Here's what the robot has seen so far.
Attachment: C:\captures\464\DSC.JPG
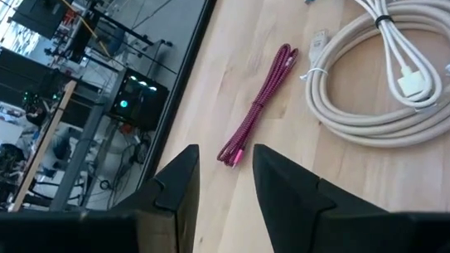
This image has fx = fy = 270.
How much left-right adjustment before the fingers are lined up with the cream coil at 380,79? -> 0.149 metres right
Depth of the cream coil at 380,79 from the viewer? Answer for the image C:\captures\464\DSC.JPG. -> 0.235 metres
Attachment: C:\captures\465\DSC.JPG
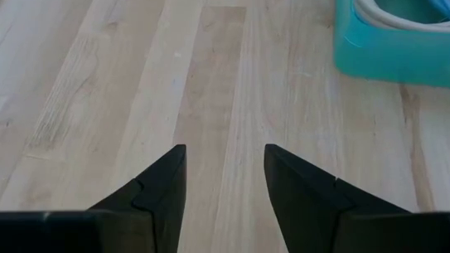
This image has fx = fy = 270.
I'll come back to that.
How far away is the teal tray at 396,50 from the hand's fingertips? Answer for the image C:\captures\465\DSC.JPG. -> 0.176 metres
